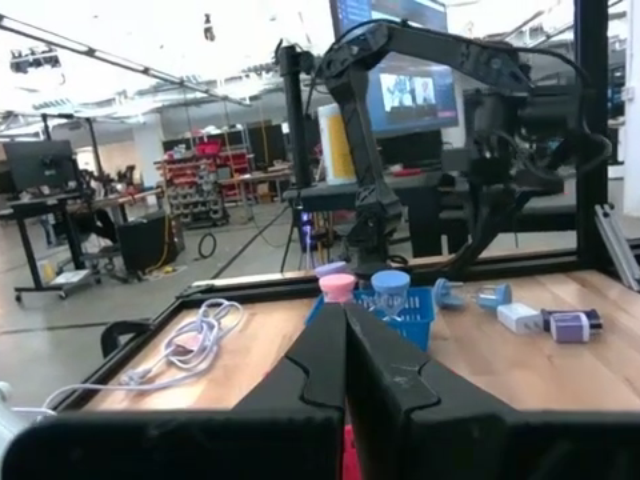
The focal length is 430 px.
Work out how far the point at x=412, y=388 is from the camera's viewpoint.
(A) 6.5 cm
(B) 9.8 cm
(A)
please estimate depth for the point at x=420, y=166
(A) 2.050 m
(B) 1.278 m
(B)
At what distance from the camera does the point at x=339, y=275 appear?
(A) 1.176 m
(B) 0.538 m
(B)
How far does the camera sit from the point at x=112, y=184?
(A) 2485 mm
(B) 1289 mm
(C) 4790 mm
(C)
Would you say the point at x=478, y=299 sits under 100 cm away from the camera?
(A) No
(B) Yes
(B)
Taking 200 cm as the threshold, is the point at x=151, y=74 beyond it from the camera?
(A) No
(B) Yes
(B)
